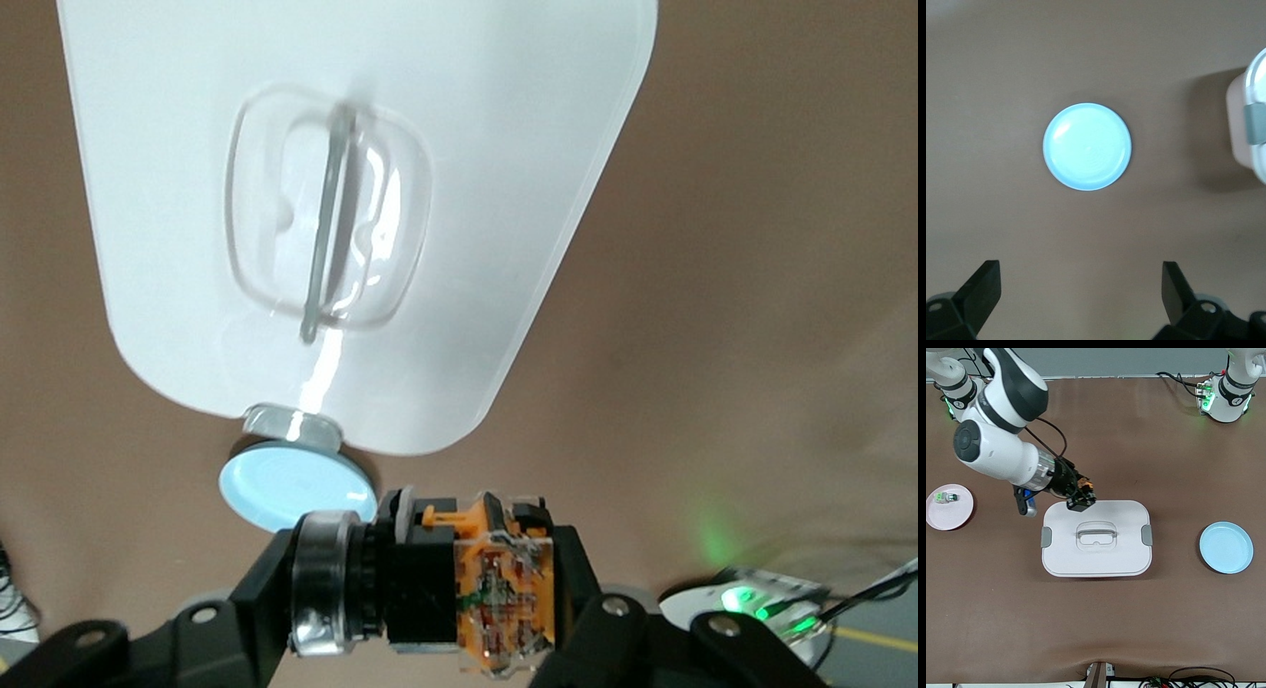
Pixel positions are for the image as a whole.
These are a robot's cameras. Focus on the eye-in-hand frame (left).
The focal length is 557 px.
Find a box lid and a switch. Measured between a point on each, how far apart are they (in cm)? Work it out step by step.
Box lid: pixel (474, 172), depth: about 26.3 cm
Switch: pixel (432, 580), depth: about 13.0 cm
Offset in the image plane: about 13.8 cm
Depth offset = 26.3 - 13.0 = 13.3 cm
Straight-line distance = sqrt(offset in the image plane^2 + depth offset^2) = sqrt(13.8^2 + 13.3^2) = 19.2 cm
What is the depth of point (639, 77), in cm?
22.8
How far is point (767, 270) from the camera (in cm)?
45.3
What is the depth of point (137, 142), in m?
0.259
